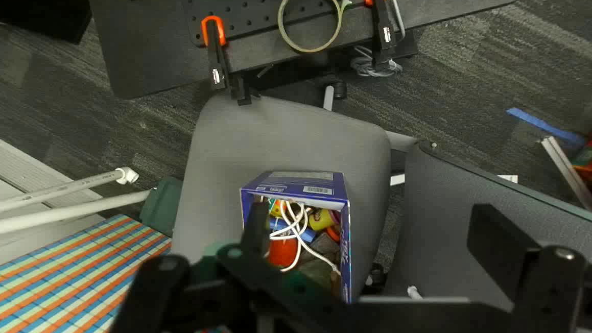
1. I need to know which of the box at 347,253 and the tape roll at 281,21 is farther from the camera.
The box.
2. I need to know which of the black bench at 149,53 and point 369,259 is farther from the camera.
Point 369,259.
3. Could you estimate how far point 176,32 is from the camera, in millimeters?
551 mm.
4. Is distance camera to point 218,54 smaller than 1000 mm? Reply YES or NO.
YES.
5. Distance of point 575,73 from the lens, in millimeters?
1152 mm.
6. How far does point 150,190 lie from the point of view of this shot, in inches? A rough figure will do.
51 in.
